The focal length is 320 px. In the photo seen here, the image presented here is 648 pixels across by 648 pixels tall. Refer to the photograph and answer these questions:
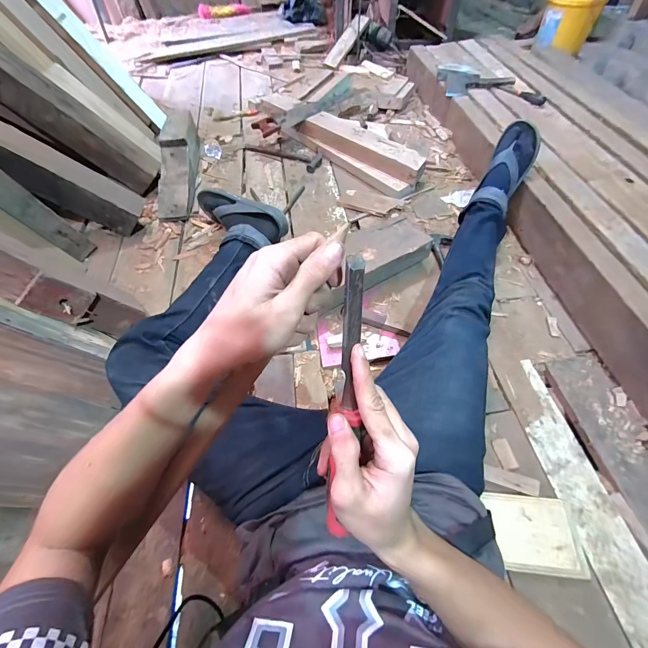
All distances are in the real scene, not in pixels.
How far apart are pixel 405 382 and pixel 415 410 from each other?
5.5cm

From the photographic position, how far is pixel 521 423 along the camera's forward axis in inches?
25.62

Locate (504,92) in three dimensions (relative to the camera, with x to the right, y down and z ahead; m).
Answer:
(0.724, -0.924, 1.285)

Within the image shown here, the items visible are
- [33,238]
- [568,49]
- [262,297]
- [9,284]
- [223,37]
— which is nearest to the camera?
[262,297]

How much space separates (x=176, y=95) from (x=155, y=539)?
198.5 centimetres

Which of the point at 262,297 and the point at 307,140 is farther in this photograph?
the point at 307,140

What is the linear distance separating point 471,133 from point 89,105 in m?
1.341

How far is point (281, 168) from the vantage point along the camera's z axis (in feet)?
4.052

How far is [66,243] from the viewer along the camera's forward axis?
0.936 metres

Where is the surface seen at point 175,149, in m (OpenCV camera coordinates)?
(-0.540, -0.634, 1.168)

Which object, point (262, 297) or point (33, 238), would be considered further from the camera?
point (33, 238)

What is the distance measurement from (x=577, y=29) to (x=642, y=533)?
2.545 meters

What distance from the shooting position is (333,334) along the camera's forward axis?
0.793 m

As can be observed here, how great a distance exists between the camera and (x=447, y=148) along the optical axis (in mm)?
1290

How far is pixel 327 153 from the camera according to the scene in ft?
4.019

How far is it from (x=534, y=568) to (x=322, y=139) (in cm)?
134.0

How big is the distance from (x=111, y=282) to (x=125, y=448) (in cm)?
88.1

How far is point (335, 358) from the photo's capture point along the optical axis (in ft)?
2.505

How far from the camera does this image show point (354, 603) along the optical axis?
292 millimetres

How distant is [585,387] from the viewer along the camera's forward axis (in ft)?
2.263

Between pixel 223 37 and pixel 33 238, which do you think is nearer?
pixel 33 238

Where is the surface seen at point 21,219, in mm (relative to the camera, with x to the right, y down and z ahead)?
(-773, -266, 821)

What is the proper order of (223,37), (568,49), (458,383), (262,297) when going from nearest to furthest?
(262,297)
(458,383)
(568,49)
(223,37)
